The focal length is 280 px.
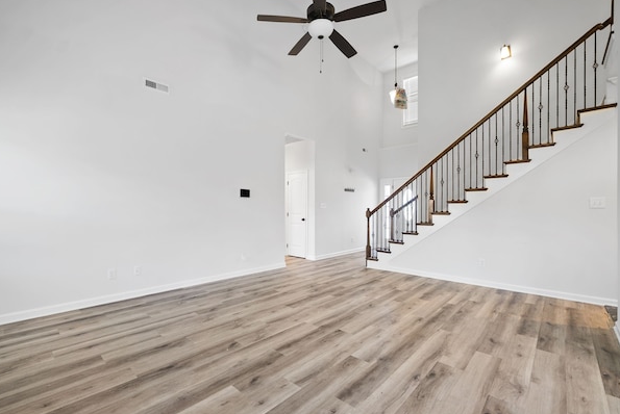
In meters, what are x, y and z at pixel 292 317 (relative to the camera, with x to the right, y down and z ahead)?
(-0.20, 1.21, 3.07)

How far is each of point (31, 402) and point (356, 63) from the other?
8432mm

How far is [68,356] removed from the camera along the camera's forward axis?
2.26 metres

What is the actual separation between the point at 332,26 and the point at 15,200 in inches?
160

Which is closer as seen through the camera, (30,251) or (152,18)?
(30,251)

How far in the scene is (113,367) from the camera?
2086mm

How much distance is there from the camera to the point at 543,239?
4.02 metres

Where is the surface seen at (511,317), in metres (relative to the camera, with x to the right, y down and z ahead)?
(2.19, 1.21, 3.17)

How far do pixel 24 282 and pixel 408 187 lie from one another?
7.24 meters

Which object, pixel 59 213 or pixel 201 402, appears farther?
pixel 59 213

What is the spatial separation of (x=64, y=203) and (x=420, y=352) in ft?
13.3

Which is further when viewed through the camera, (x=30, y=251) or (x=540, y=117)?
(x=540, y=117)

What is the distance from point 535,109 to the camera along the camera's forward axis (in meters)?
5.01

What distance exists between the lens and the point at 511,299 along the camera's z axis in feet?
12.5

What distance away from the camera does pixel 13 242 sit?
9.54 ft

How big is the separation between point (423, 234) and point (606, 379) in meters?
3.09

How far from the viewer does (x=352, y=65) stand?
7577 millimetres

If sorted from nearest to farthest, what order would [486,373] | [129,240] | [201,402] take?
[201,402], [486,373], [129,240]

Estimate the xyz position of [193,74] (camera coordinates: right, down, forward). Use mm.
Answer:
(-1835, -2081, 4372)

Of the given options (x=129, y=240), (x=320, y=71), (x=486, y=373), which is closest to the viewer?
(x=486, y=373)

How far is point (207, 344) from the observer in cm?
245

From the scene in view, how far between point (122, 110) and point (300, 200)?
4031 millimetres

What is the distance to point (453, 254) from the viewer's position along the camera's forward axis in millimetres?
4741
